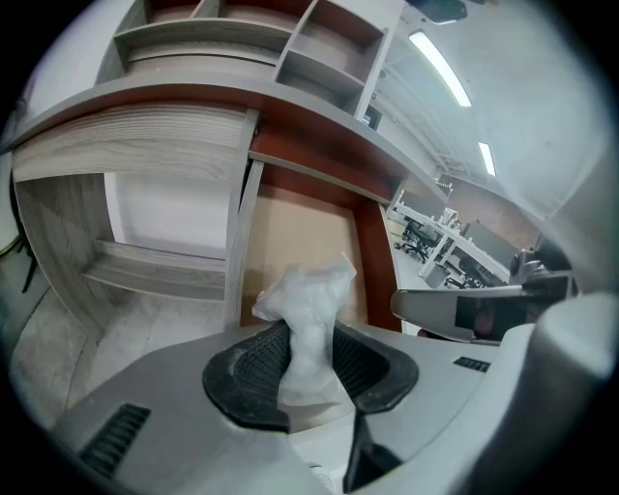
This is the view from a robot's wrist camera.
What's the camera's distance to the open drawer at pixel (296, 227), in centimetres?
around 19.3 centimetres
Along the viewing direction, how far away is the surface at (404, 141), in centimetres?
around 305.5 centimetres
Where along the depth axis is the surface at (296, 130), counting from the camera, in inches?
around 4.9 inches
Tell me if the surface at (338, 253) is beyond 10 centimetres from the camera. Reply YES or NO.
YES
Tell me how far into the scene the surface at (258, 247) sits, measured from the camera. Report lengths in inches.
around 6.3 inches
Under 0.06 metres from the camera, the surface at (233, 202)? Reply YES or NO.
NO
